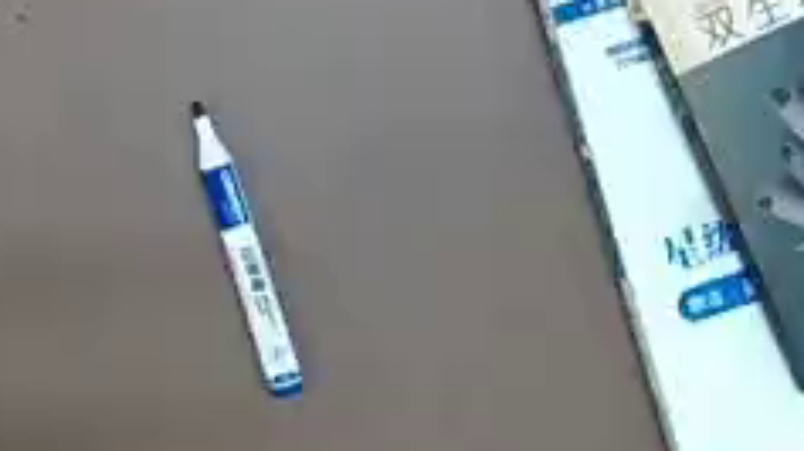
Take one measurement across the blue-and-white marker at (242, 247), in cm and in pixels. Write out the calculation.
True size: about 13.6 cm
Edges: (198, 102), (288, 393)
Apparent size = sqrt((288 - 198)^2 + (393 - 102)^2) = 305 px
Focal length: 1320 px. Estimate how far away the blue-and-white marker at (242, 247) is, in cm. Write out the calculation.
Depth = focal length * true size / apparent size = 1320 * 13.6 / 305 = 58.9 cm
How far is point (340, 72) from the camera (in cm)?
59.2
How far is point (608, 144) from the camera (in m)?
0.59
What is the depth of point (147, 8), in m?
0.59
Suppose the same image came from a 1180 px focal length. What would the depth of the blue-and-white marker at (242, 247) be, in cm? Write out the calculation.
Depth = focal length * true size / apparent size = 1180 * 13.6 / 305 = 52.6 cm
